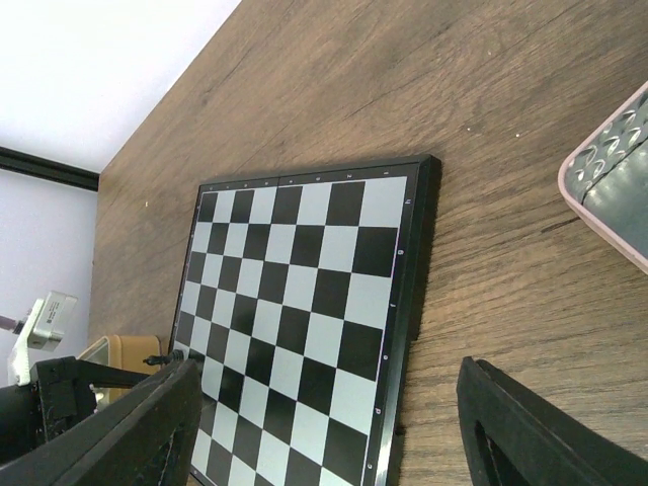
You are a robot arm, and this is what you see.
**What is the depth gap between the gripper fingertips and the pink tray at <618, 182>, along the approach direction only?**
About 4.2 inches along the axis.

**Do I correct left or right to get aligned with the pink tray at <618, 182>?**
Easy: right.

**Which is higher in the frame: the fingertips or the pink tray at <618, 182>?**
In the frame, the pink tray at <618, 182> appears higher than the fingertips.

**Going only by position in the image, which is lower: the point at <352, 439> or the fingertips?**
In the image, the point at <352, 439> appears lower than the fingertips.

